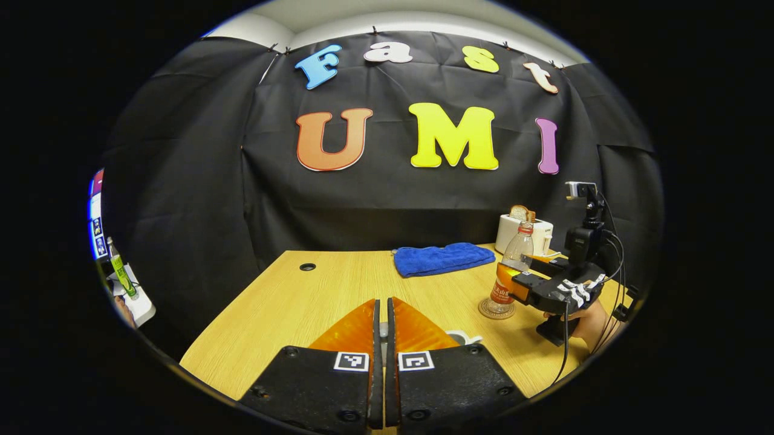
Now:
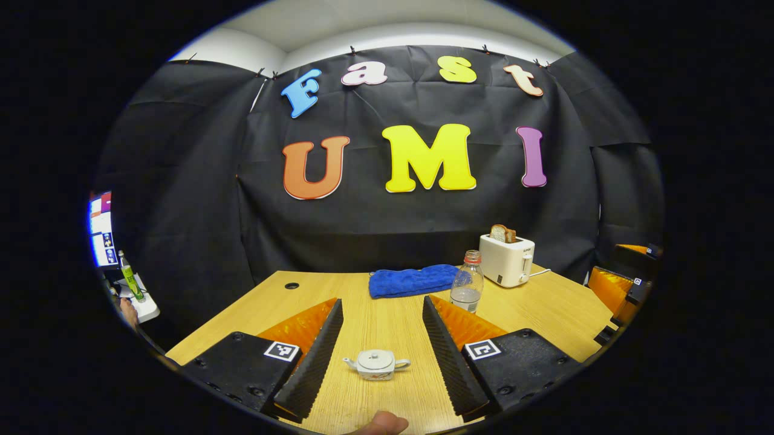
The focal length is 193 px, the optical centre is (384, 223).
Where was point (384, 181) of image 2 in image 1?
[409, 155]
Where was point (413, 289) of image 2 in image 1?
[444, 266]
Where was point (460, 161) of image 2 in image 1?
[484, 142]
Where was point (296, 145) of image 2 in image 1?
[312, 115]
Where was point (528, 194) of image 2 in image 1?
[542, 181]
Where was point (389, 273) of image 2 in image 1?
[413, 251]
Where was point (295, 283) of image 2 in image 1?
[310, 264]
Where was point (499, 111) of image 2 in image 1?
[519, 101]
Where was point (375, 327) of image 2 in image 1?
[418, 307]
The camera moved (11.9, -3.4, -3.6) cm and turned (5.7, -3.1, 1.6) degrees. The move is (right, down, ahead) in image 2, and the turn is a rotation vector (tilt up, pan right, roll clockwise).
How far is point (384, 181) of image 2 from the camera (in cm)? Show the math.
Match in image 1: (409, 155)
Lens distortion: too large to triangulate
Depth ≈ 69.6 cm
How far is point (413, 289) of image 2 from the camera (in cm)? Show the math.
Match in image 1: (444, 266)
Lens distortion: too large to triangulate
Depth ≈ 55.2 cm
